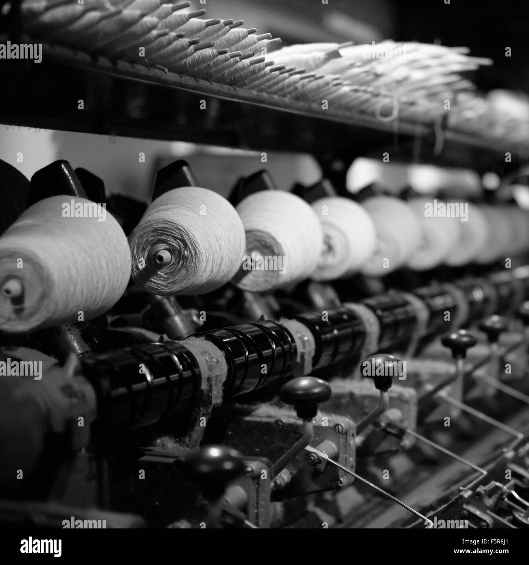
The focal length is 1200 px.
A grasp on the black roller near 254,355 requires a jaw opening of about 0.1 m.
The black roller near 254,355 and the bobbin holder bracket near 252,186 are 0.4 m apart.
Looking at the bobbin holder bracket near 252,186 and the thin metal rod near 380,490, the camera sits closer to the thin metal rod.
